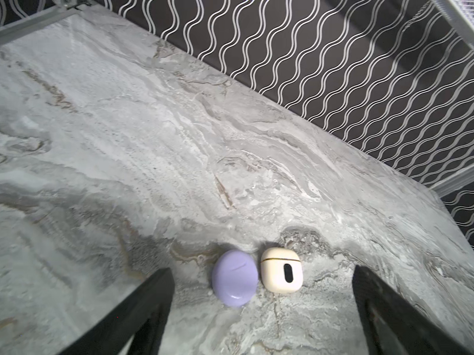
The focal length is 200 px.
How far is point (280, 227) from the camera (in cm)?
29.1
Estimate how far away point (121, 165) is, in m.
0.23
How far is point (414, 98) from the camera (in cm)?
54.8
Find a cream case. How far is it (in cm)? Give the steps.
Pixel: (280, 264)
Endpoints: (260, 270), (302, 270)
Size in pixels = 302 - 260 = 42 px
Actual size ≈ 5.2 cm
Distance = focal length * actual size / size in pixels = 200 * 5.2 / 42 = 24.8 cm
